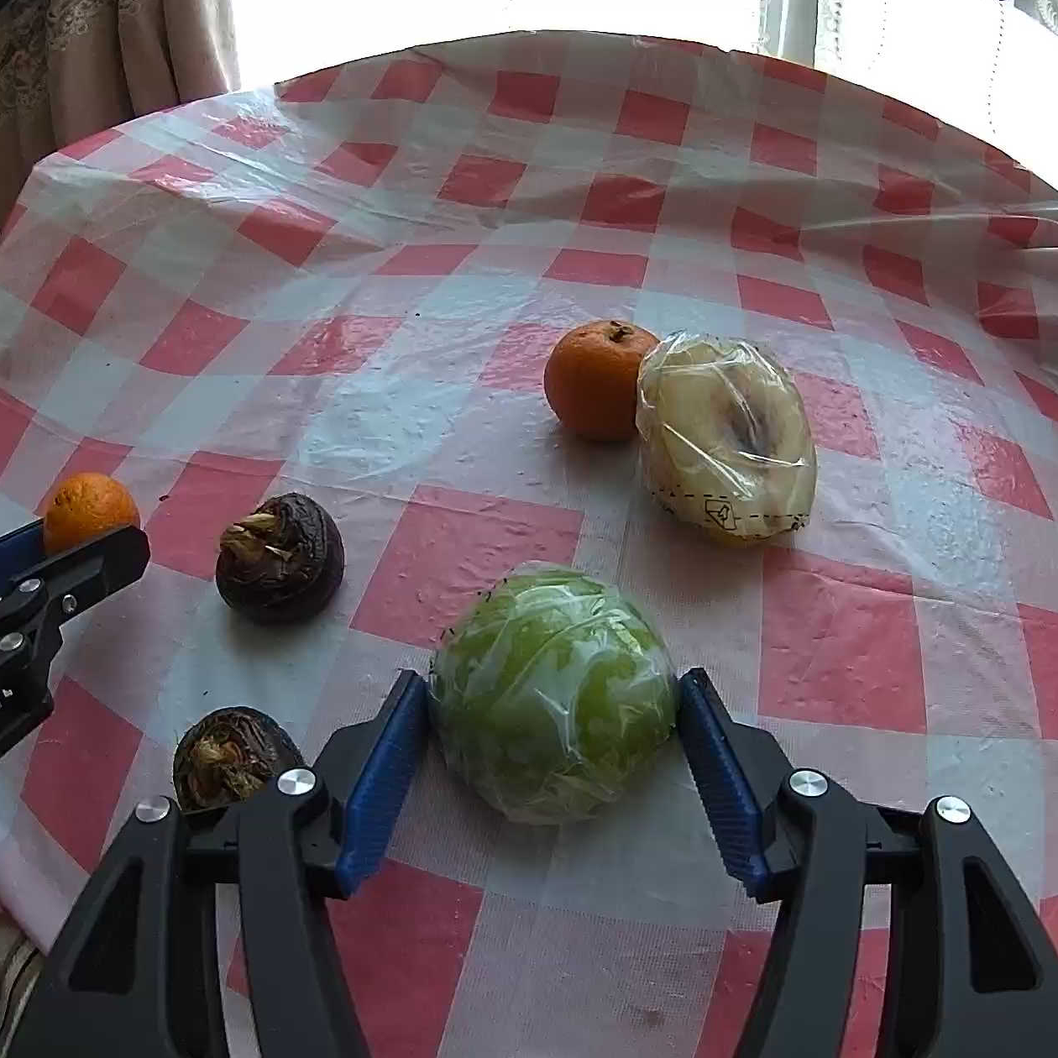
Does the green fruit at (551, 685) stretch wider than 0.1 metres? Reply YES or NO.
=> NO.
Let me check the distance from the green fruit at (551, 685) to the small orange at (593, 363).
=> 0.106 metres.
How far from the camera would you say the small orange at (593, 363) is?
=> 0.156 metres.
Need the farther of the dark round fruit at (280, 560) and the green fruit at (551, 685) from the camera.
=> The dark round fruit.
